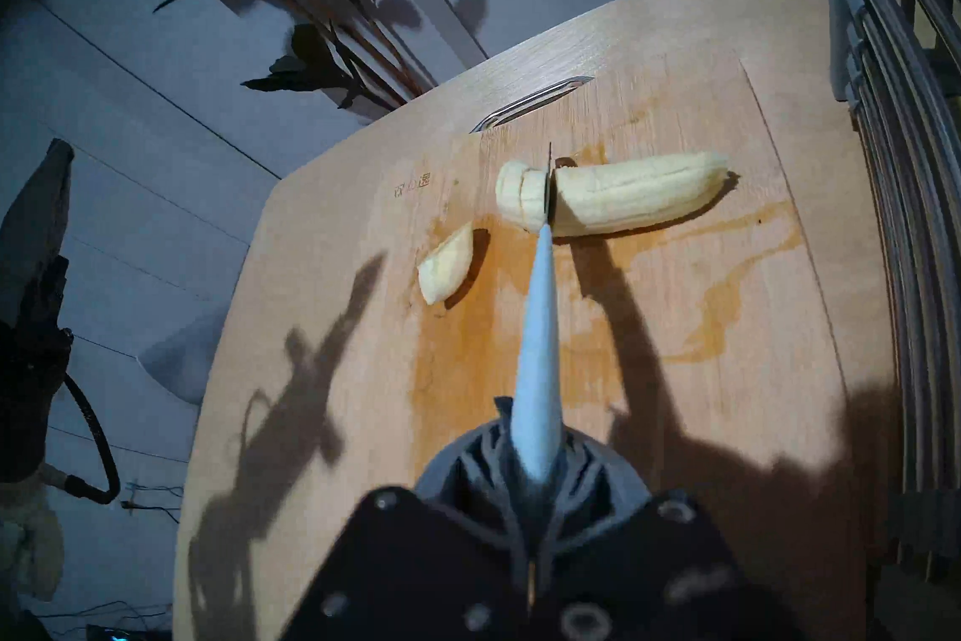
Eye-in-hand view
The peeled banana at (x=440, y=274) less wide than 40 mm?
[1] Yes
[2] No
1
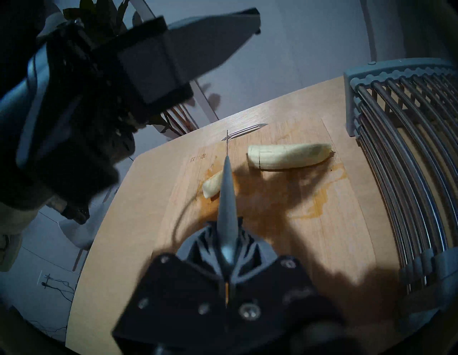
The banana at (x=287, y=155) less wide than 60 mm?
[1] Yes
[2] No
1
